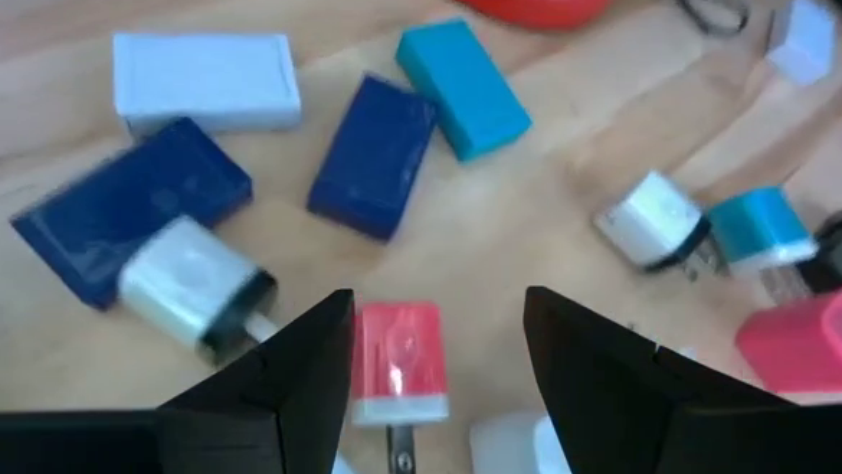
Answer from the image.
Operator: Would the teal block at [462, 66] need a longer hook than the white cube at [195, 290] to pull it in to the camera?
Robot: yes
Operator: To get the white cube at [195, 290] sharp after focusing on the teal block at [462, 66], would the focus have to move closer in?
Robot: yes
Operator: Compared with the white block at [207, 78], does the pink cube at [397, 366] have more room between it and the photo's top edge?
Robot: yes
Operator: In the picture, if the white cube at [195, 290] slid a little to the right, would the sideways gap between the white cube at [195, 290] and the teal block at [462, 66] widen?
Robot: no
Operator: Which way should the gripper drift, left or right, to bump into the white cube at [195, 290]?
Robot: left
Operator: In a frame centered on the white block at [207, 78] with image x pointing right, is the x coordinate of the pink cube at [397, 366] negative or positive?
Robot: positive
